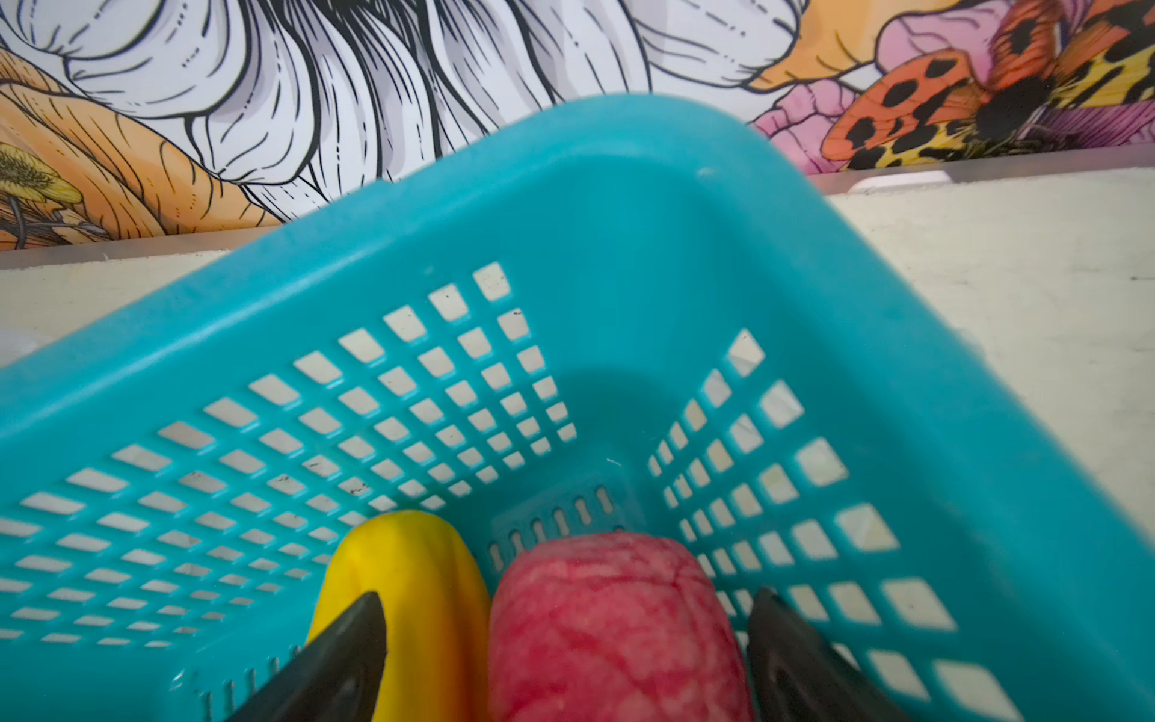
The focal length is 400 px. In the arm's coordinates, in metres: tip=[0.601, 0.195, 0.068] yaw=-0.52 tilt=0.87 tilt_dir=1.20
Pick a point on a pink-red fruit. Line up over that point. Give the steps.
Pink-red fruit: pixel (616, 624)
Where the gripper would land: (561, 614)
Gap right in the picture ≈ 0.013 m
Gap up in the picture ≈ -0.001 m
Picture right, in the arm's axes = (cos(yaw), sin(yaw)) = (cos(-0.52), sin(-0.52)) = (0.868, -0.497)
Picture up, in the arm's axes = (-sin(yaw), cos(yaw)) = (0.497, 0.868)
Move = gap right * picture right + gap up * picture up = 0.013 * (0.868, -0.497) + (-0.001) * (0.497, 0.868) = (0.011, -0.007) m
Goal = tip + move = (0.601, 0.195) + (0.011, -0.007) = (0.612, 0.188) m
Length of the move = sqrt(0.011^2 + (-0.007)^2) = 0.013 m
Lined up already (within 0.02 m)? 0.013 < 0.02, so yes
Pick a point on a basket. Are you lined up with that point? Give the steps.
Basket: pixel (624, 187)
Where the gripper would land: (561, 614)
Gap right in the picture ≈ 0.021 m
Gap up in the picture ≈ 0.073 m
Picture right, in the arm's axes = (cos(yaw), sin(yaw)) = (cos(-0.52), sin(-0.52)) = (0.868, -0.497)
Picture up, in the arm's axes = (-sin(yaw), cos(yaw)) = (0.497, 0.868)
Move = gap right * picture right + gap up * picture up = 0.021 * (0.868, -0.497) + 0.073 * (0.497, 0.868) = (0.055, 0.053) m
Goal = tip + move = (0.601, 0.195) + (0.055, 0.053) = (0.656, 0.248) m
Length of the move = sqrt(0.055^2 + 0.053^2) = 0.076 m
Lined up (within 0.02 m)? 0.076 >= 0.02, so no
